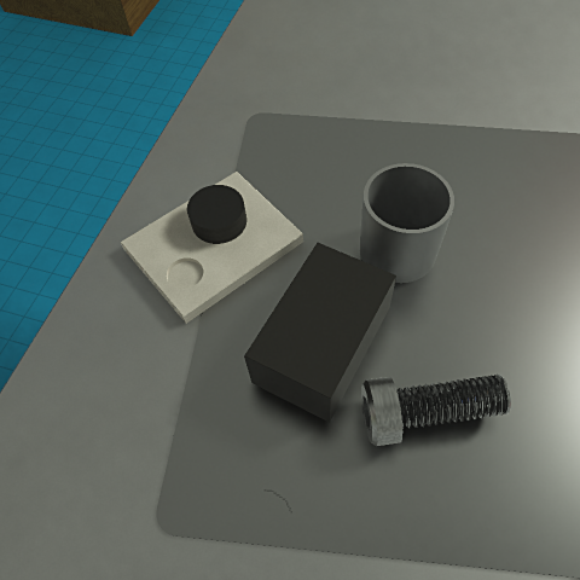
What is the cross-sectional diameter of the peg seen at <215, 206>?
approx. 3cm

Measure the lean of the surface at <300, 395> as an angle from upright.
approx. 0 deg

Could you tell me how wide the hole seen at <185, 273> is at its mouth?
approx. 2cm

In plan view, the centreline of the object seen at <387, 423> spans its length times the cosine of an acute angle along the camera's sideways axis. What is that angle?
approx. 6 deg

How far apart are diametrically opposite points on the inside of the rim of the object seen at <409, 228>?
approx. 4cm

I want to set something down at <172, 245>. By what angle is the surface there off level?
approx. 0 deg

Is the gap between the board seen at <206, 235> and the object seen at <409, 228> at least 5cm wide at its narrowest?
no

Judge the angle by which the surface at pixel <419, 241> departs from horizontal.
approx. 89 deg

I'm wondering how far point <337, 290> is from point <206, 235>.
approx. 9cm

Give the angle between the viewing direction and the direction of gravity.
approx. 31 deg

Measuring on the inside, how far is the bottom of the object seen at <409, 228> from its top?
approx. 5cm

